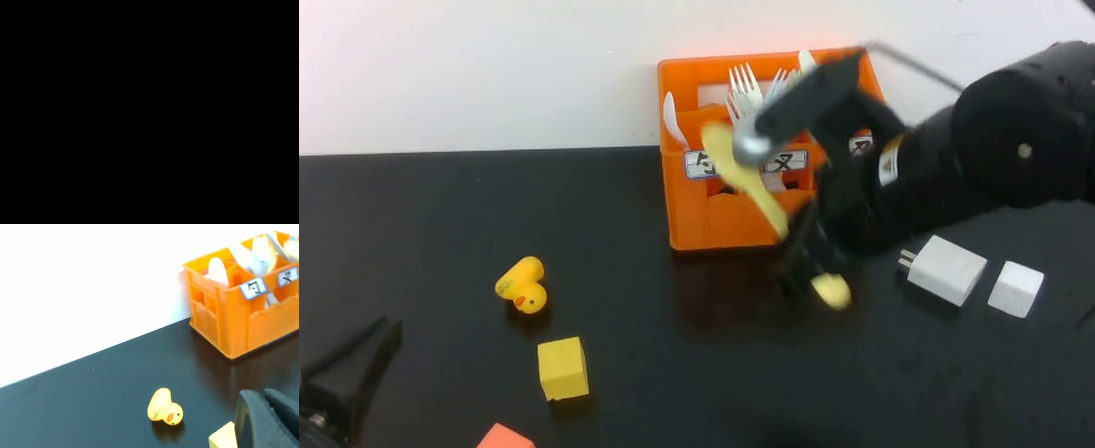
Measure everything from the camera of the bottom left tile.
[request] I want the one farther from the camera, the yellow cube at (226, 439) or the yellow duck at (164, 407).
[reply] The yellow duck is more distant.
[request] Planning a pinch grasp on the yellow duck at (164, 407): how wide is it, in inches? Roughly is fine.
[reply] 2 in, roughly.
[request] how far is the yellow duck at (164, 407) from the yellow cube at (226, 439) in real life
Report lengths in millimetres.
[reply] Approximately 92 mm.
